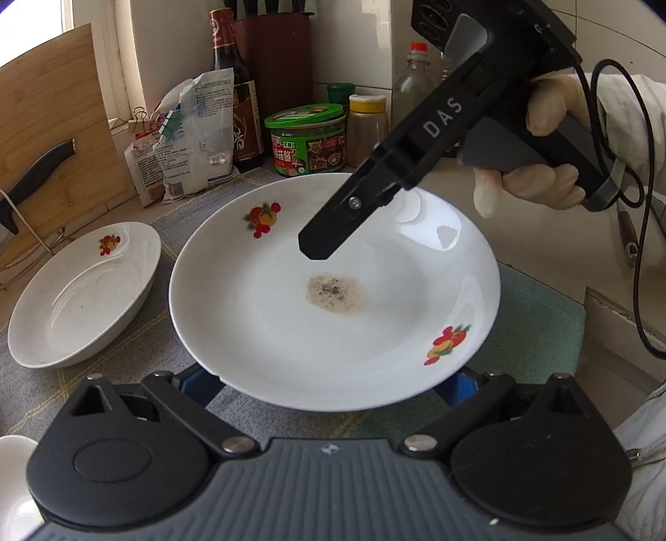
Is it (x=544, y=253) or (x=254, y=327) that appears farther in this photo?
(x=544, y=253)

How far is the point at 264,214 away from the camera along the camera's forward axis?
0.692 ft

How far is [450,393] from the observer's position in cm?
11.2

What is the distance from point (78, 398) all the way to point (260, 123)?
42.5 centimetres

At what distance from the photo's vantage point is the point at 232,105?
33.6 cm

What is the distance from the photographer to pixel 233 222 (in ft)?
0.650

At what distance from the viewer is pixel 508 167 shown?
15.4 centimetres

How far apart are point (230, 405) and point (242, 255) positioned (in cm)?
9.4

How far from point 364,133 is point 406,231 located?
0.753 ft

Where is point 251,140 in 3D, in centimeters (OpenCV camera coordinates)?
(-10.9, -19.2, 39.0)

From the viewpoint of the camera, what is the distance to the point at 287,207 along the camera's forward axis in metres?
0.218

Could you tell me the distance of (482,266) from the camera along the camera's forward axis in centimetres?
14.9

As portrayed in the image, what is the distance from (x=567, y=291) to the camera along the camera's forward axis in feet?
0.713

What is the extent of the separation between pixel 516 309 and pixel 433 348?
0.113 m

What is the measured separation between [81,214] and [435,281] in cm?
36.0

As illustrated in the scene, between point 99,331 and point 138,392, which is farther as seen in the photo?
point 99,331

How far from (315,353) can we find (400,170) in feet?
0.311

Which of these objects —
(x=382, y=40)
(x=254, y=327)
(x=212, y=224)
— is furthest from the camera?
(x=382, y=40)

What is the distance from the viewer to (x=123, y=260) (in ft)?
0.854

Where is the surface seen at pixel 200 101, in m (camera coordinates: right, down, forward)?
(-0.161, -0.221, 0.315)

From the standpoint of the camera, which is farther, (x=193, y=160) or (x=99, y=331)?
(x=193, y=160)

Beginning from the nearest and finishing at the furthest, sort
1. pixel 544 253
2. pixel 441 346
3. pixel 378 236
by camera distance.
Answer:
1. pixel 441 346
2. pixel 378 236
3. pixel 544 253

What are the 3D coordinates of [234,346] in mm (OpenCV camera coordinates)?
(-46, 32, 141)
